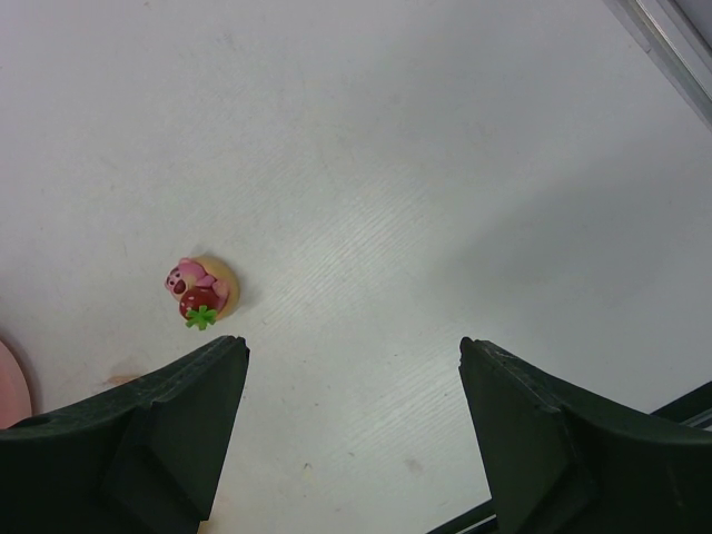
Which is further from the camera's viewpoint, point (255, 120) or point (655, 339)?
point (255, 120)

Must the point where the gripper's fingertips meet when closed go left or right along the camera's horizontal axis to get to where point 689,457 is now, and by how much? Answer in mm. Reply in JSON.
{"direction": "right", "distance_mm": 40}

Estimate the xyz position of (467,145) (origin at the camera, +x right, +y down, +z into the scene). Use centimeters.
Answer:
(8.9, -9.4, 34.0)

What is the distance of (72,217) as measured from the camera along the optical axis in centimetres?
43.8

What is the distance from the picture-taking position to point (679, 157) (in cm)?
30.7

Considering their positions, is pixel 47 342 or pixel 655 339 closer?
pixel 655 339

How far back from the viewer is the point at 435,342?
362 mm

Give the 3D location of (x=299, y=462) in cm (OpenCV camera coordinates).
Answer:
(-5.0, 18.3, 40.5)

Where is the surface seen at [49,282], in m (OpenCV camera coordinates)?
(-0.318, 0.017, 0.453)

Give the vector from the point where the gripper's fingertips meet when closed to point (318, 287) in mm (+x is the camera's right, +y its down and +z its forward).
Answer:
(-28, 0, 233)

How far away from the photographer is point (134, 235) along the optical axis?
422 mm

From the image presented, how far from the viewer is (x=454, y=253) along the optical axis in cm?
35.1

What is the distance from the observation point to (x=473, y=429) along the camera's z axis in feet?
1.189

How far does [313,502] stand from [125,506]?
0.381 meters

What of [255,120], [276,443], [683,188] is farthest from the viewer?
[276,443]

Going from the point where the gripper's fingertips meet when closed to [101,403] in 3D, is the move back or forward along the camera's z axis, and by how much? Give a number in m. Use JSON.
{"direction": "back", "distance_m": 0.067}

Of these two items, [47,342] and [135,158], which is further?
[47,342]

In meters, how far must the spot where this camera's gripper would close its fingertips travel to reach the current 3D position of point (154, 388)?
0.070

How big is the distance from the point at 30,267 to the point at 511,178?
483mm

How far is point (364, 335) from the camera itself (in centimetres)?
37.7

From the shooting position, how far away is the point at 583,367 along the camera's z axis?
336 millimetres

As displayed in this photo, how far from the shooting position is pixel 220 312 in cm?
38.4

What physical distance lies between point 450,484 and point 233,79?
0.398 metres

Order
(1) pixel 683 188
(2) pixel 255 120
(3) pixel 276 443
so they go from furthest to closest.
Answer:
1. (3) pixel 276 443
2. (2) pixel 255 120
3. (1) pixel 683 188

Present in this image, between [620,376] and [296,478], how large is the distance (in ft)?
0.957

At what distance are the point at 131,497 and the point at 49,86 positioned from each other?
49.2 cm

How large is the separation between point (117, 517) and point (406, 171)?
31.8 centimetres
